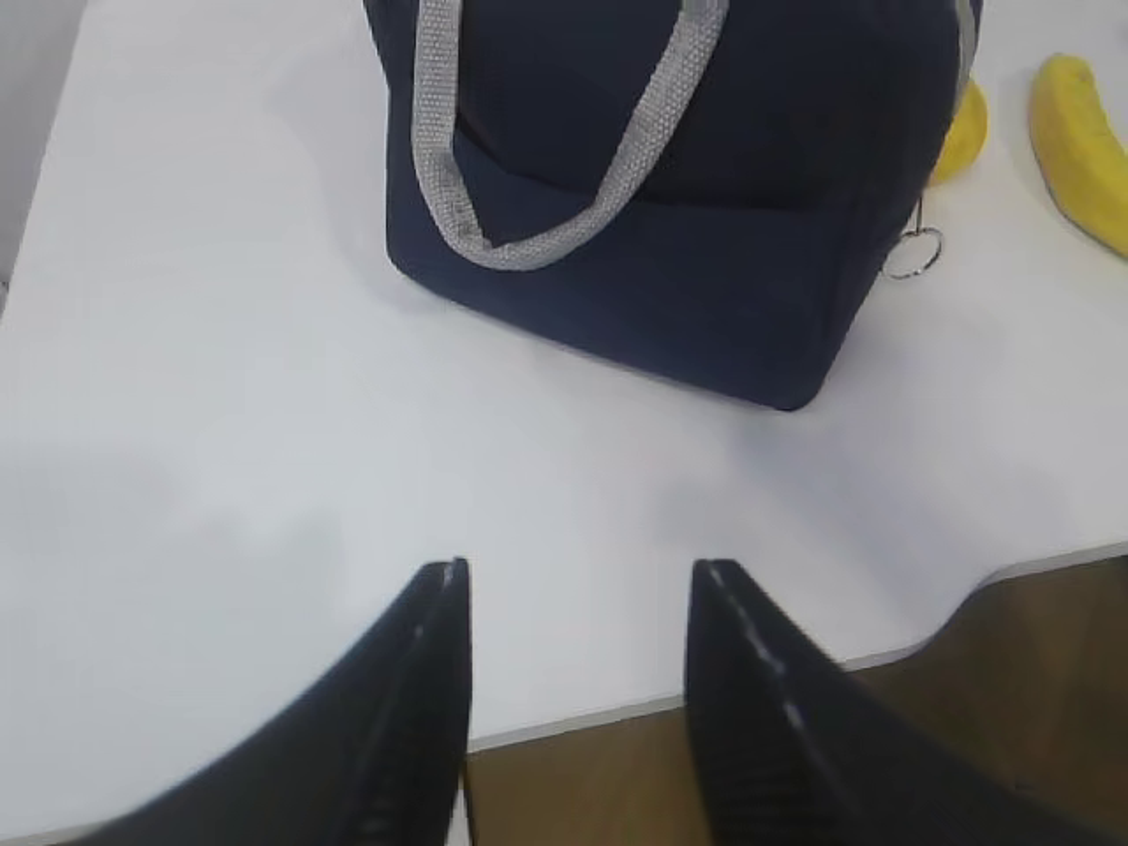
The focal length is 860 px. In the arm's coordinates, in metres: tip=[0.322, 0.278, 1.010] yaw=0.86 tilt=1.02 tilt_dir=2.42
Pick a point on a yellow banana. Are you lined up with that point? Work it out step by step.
Yellow banana: at (1083, 159)
Spot straight below the gripper: below the image
Gap right in the image ≈ 0.252 m
Gap up in the image ≈ 0.310 m
Image right, in the arm's axes = (cos(yaw), sin(yaw)) = (cos(0.86), sin(0.86)) = (0.652, 0.758)
Image up, in the arm's axes = (-sin(yaw), cos(yaw)) = (-0.758, 0.652)
Move = gap right * image right + gap up * image up = 0.252 * (0.652, 0.758) + 0.310 * (-0.758, 0.652) = (-0.071, 0.393) m
Goal = tip + move = (0.322, 0.278) + (-0.071, 0.393) = (0.251, 0.671) m
Length of the move = sqrt((-0.071)^2 + 0.393^2) = 0.399 m
Lined up (within 0.02 m)? 0.399 >= 0.02, so no
